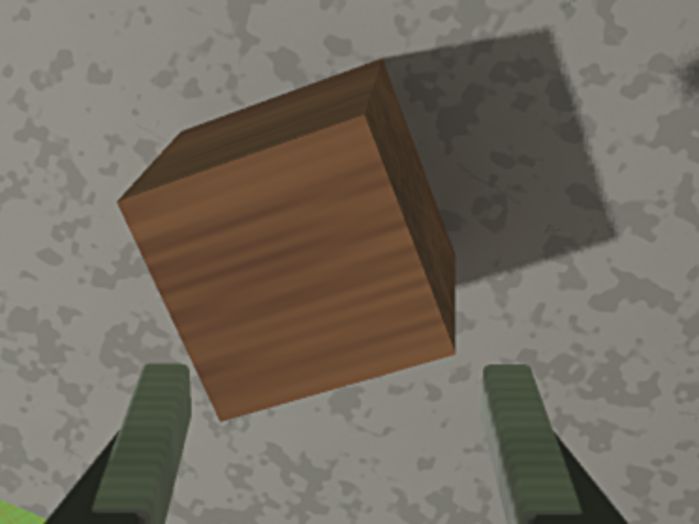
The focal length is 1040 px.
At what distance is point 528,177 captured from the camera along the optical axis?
0.790 ft

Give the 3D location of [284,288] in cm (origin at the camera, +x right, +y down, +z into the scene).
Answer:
(-1.3, 0.5, 20.1)

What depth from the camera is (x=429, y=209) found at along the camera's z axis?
230 mm

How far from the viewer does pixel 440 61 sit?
0.232 m

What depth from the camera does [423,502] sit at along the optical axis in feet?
0.910

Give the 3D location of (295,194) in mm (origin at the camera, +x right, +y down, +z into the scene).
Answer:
(-10, -13, 194)

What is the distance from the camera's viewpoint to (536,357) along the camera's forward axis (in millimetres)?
258

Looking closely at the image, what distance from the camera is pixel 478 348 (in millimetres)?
259

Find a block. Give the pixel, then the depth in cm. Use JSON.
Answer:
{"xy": [297, 245], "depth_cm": 19.8}

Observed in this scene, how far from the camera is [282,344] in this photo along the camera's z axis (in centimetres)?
20.6

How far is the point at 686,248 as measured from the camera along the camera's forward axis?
244 millimetres
